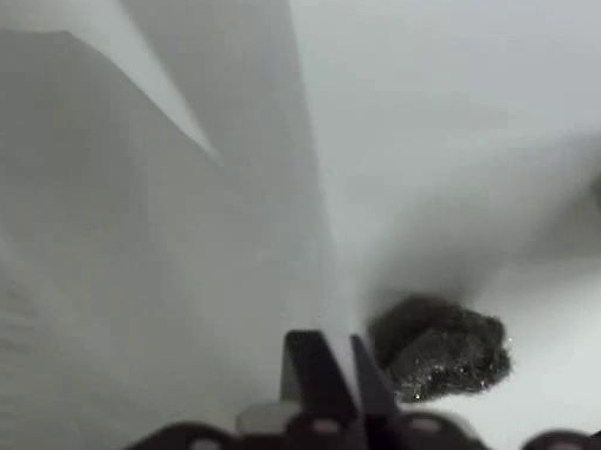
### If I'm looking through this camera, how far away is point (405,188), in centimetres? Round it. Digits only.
59

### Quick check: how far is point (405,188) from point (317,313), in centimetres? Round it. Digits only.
41

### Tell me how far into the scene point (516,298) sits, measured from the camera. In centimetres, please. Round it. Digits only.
66

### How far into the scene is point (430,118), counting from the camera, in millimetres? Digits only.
558

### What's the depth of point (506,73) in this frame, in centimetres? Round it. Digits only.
54

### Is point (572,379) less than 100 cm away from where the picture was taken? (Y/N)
Y.

